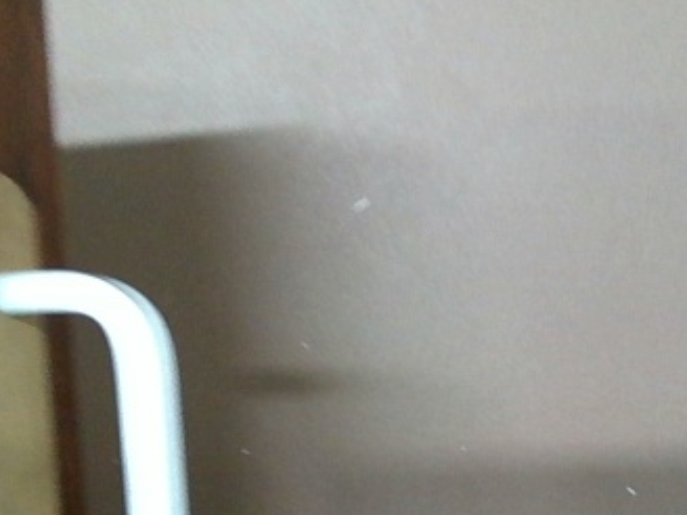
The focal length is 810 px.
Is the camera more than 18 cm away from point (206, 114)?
Yes
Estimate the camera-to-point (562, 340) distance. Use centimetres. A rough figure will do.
Its depth is about 29 cm.
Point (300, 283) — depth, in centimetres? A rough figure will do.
Somewhere near 30 cm.
